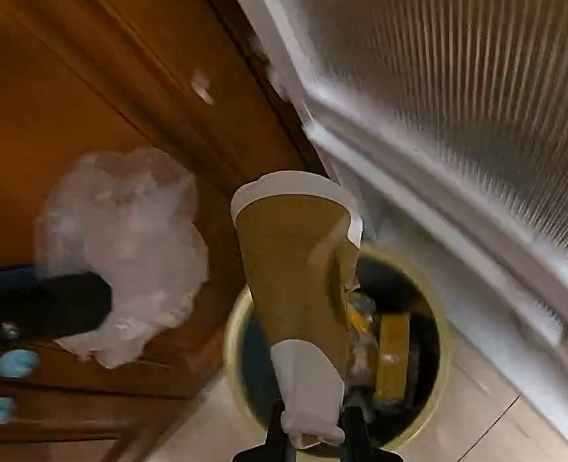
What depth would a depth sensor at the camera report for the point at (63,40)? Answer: around 215mm
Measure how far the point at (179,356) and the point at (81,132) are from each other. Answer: around 371mm
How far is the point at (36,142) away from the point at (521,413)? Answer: around 653mm
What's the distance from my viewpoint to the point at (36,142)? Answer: around 243mm
